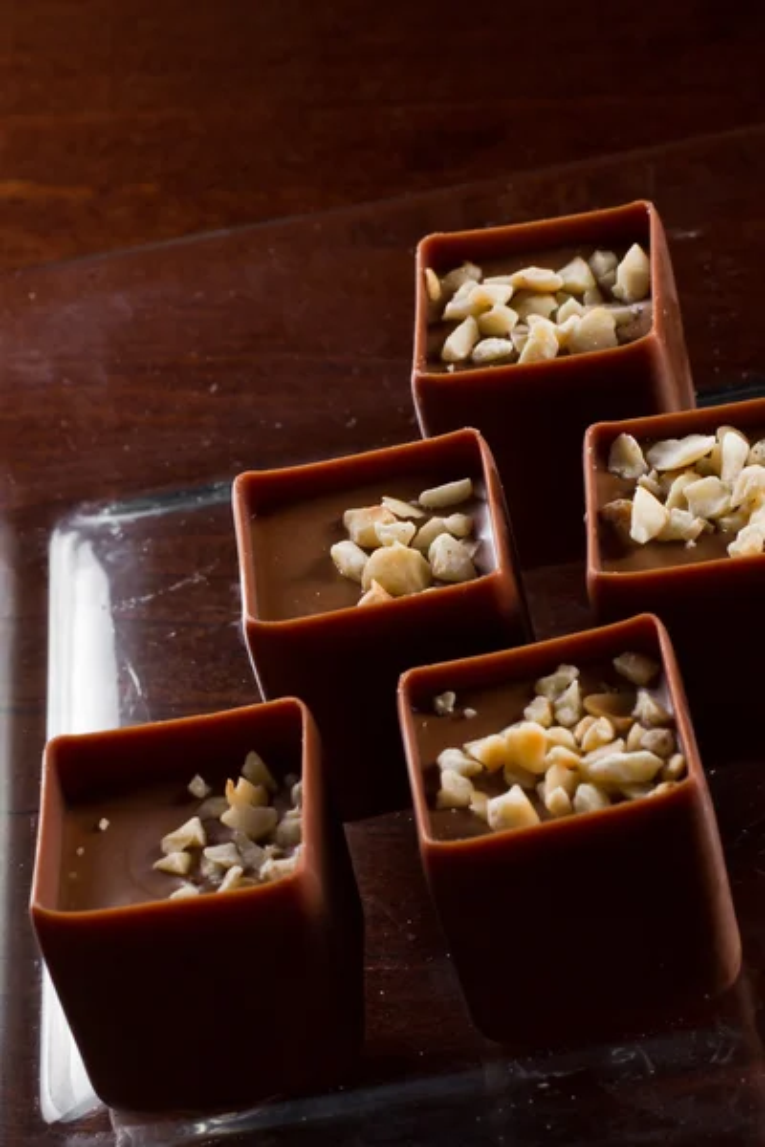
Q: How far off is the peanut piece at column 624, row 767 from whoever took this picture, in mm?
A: 273 mm.
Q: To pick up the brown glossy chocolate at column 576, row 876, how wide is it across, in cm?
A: 2.7 cm.
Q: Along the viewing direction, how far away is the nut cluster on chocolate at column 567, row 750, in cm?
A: 27.7 cm.
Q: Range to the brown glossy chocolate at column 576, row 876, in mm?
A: 271 mm.
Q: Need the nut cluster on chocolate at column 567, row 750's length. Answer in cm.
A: 2.4 cm.
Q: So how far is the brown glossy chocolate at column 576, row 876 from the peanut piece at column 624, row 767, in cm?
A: 1.1 cm.
